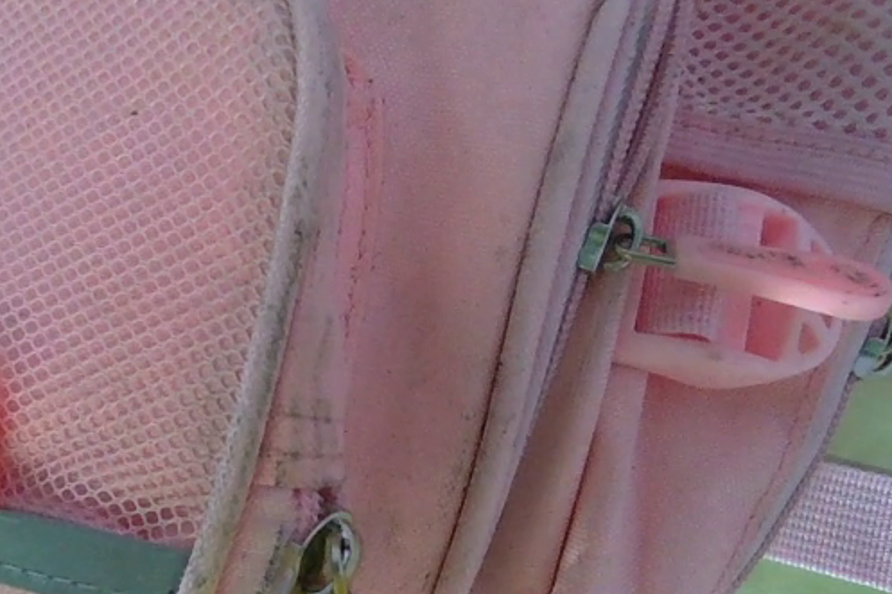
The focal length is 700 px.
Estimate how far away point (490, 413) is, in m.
0.113
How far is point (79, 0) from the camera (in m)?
0.097
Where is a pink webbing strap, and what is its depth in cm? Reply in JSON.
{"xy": [848, 526], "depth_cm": 15.5}
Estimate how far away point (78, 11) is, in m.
0.097
